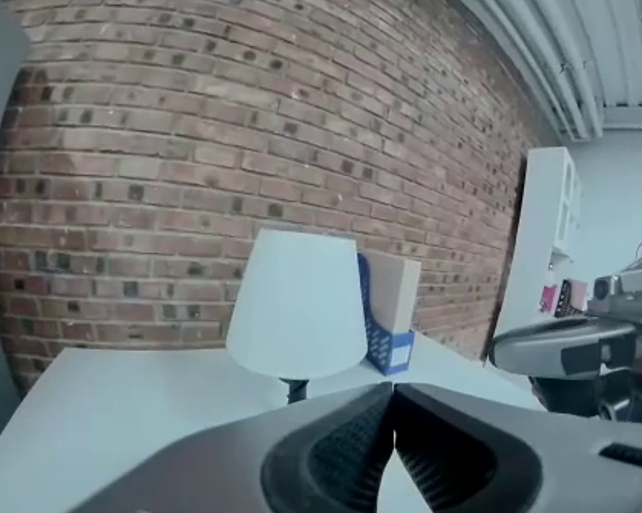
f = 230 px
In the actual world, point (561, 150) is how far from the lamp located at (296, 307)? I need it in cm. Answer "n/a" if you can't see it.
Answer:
170.7 cm
